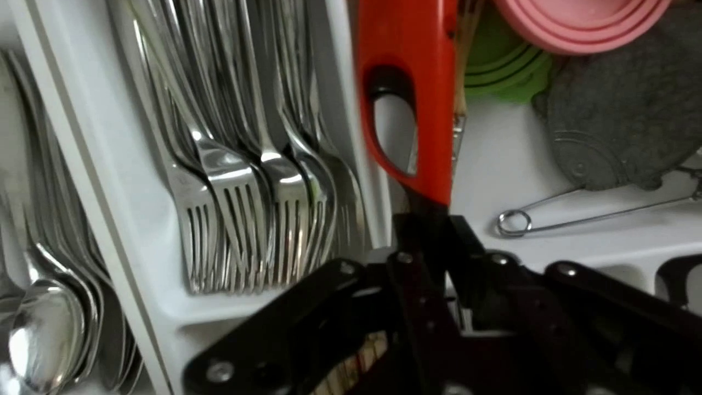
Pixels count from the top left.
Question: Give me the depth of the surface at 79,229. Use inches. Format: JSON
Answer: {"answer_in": 8.8}

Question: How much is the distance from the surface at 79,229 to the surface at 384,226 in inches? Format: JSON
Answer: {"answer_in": 6.7}

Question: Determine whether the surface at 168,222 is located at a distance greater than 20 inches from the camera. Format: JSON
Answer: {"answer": false}

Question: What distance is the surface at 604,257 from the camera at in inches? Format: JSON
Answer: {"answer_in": 7.3}

